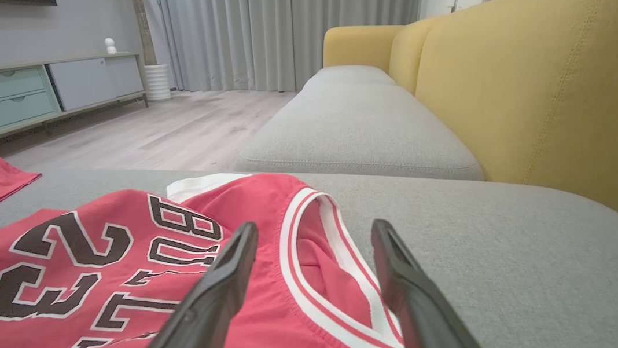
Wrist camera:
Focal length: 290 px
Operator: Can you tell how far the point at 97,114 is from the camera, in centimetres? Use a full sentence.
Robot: The point at 97,114 lies at roughly 270.8cm from the camera.
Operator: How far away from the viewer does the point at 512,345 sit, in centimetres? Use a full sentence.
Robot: In camera coordinates, the point at 512,345 has a depth of 17.3cm.
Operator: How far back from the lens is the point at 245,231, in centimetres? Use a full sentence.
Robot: The camera sees the point at 245,231 at a depth of 10.1cm.
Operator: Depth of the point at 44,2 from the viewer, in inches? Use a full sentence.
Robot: The estimated depth of the point at 44,2 from the camera is 84.3in.
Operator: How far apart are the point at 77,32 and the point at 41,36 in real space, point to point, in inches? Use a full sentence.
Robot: Measured in 3D, the distance from the point at 77,32 to the point at 41,36 is 13.8in.
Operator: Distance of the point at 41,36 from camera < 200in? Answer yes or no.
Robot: Yes.
